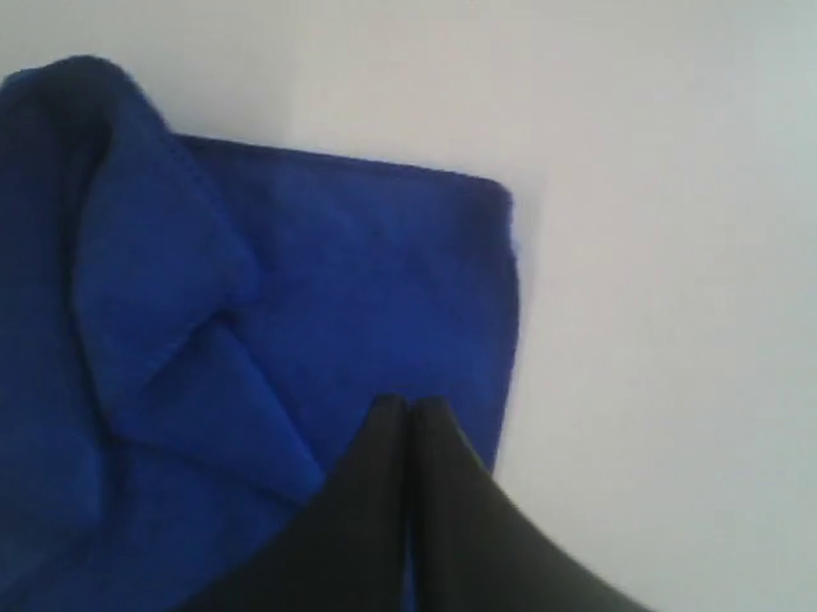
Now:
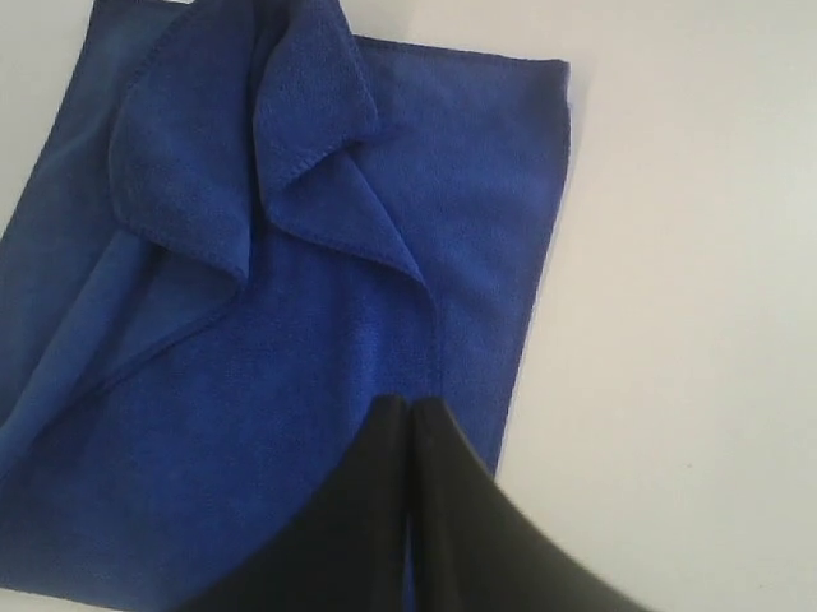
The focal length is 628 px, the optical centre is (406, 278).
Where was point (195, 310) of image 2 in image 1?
[39, 559]
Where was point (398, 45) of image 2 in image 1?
[278, 149]
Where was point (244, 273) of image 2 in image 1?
[94, 515]
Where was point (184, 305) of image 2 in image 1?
[23, 552]
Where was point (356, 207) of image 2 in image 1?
[240, 400]
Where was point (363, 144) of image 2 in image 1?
[241, 305]
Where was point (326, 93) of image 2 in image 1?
[178, 242]
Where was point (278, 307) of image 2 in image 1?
[149, 548]
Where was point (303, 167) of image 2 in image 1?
[156, 361]
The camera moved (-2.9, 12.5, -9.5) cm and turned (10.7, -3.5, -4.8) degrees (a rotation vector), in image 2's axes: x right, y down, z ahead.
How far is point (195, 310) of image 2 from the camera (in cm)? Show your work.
In image 1: (39, 559)
Lens distortion: small
With the camera's turn undone = (39, 559) rotated by (-10.7, 3.5, 4.8) degrees = (26, 666)
Parallax in y = 666 - 310 = 356 px
Pixels from centre = 666 - 278 = 388 px
Depth = (focal length * move down - pixels from centre * move ahead) / parallax = (628 * 12.5 - 388 * (-9.5)) / 356 = (7850 - (-3686)) / 356 = 11536 / 356 = 32.4 cm
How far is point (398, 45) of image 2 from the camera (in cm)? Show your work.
In image 1: (278, 149)
Lens distortion: small
With the camera's turn undone = (278, 149) rotated by (-10.7, 3.5, 4.8) degrees = (326, 260)
Parallax in y = 260 - 45 = 215 px
Pixels from centre = 260 - 278 = -18 px
Depth = (focal length * move down - pixels from centre * move ahead) / parallax = (628 * 12.5 - (-18) * (-9.5)) / 215 = (7850 - 171) / 215 = 7679 / 215 = 35.7 cm
